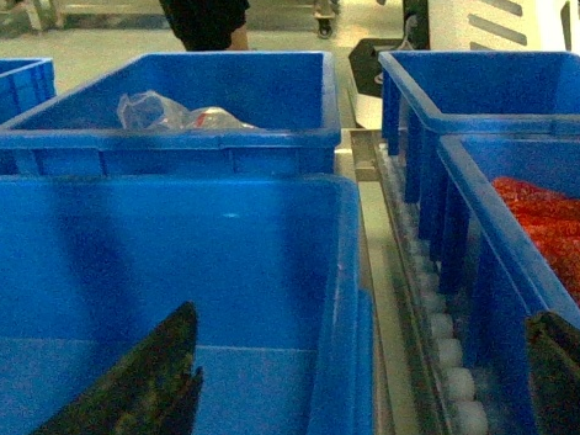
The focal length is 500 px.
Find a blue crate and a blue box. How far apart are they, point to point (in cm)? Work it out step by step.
Blue crate: at (67, 144), depth ≈ 48.1 cm
Blue box: at (51, 274), depth ≈ 41.0 cm
Gap in the image plane ≈ 11.9 cm
Depth gap = 48.1 − 41.0 = 7.1 cm
Total distance = √(gap in the image plane² + depth gap²) = √(11.9² + 7.1²) = 13.9 cm
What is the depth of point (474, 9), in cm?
129.1
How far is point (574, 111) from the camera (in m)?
0.832
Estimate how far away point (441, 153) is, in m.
0.460
